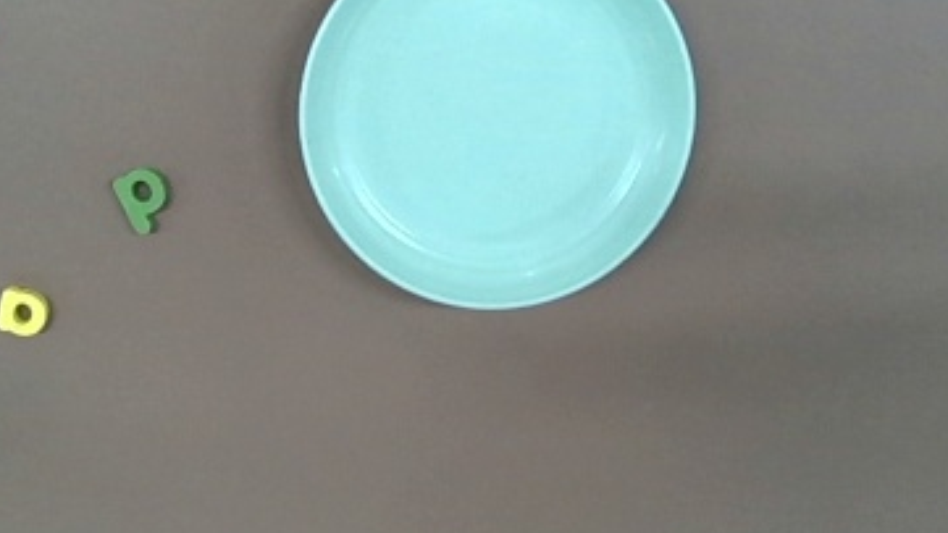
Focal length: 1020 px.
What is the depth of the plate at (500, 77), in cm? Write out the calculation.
Physical size ≈ 19.8 cm
Edges: (300, 111), (694, 111)
Apparent size = 694 - 300 = 394 px
Depth = focal length * physical size / apparent size = 1020 * 19.8 / 394 = 51.3 cm
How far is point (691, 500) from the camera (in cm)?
58.9
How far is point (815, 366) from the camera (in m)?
0.57
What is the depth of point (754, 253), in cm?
55.4
